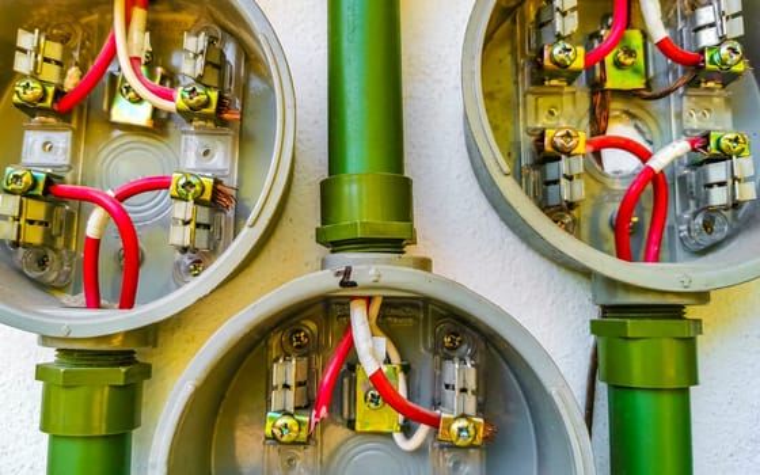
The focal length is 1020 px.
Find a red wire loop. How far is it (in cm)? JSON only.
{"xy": [656, 208], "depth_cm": 49.8}
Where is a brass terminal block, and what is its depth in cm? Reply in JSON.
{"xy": [193, 187], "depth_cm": 47.4}
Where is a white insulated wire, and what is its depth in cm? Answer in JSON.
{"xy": [402, 382], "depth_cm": 47.0}
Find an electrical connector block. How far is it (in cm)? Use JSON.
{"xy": [373, 403], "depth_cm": 48.1}
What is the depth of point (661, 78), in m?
0.523
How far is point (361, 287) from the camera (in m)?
0.422
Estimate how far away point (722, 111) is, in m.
0.521
